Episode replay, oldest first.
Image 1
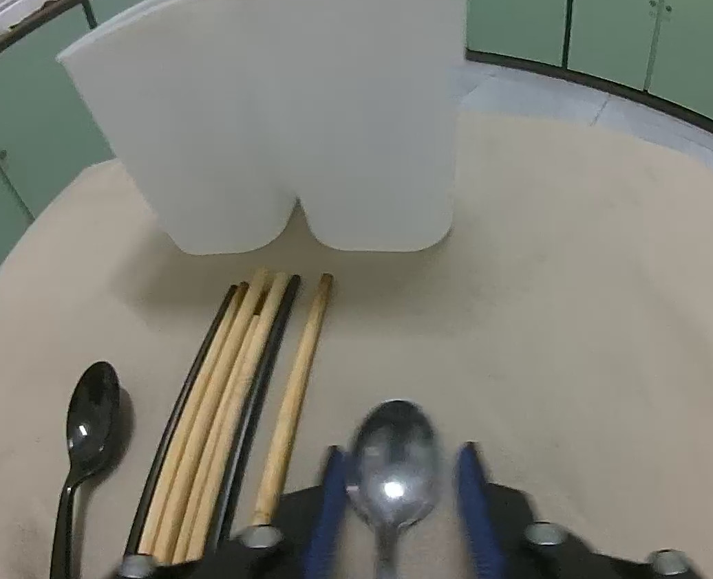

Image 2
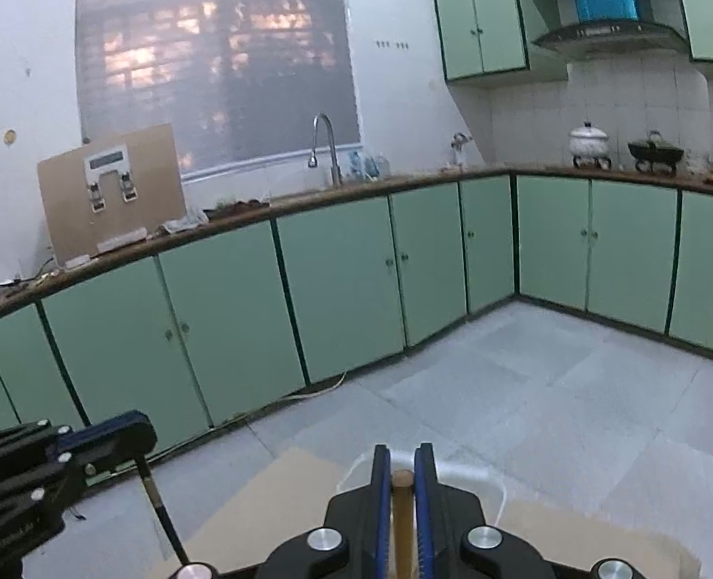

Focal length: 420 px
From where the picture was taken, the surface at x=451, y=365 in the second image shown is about 1794 mm away.
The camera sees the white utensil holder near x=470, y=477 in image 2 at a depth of 353 mm.
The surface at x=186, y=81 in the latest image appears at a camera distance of 1686 mm.
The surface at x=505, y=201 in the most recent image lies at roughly 2176 mm from the camera.
